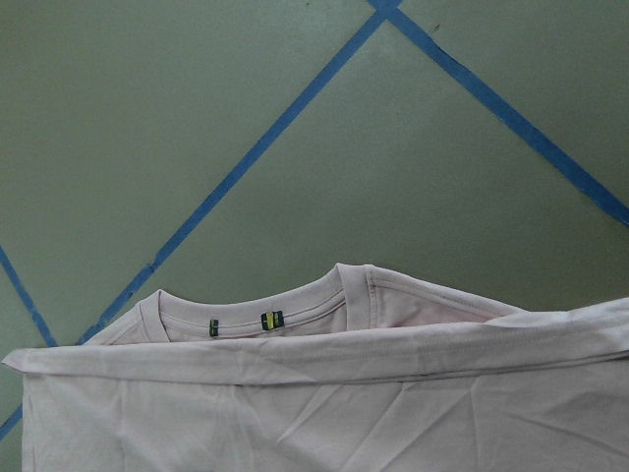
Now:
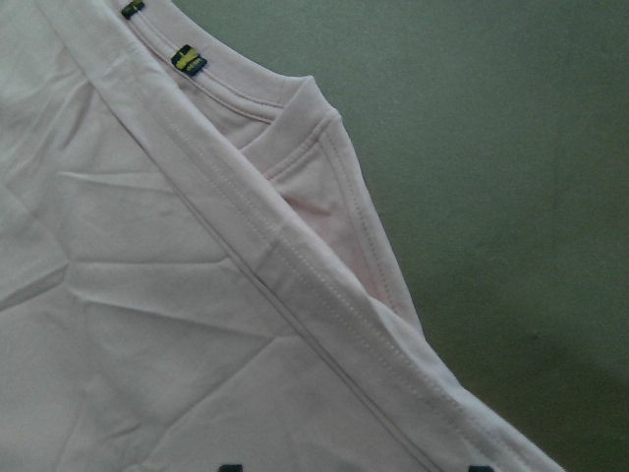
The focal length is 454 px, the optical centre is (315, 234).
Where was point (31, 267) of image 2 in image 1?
out of view
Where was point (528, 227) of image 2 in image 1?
out of view
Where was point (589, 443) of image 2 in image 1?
out of view
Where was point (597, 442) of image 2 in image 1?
out of view
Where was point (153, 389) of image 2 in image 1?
out of view
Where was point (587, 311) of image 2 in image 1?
out of view
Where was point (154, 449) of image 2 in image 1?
out of view
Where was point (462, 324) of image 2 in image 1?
out of view
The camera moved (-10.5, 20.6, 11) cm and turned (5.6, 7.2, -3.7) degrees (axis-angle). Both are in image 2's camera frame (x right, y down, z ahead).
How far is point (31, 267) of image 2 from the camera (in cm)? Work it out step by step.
Same point in image 1: out of view, so can't triangulate
Depth by eye ≈ 21.4 cm
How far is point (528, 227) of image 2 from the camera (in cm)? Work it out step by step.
Same point in image 1: out of view, so can't triangulate
Depth by eye ≈ 16.5 cm
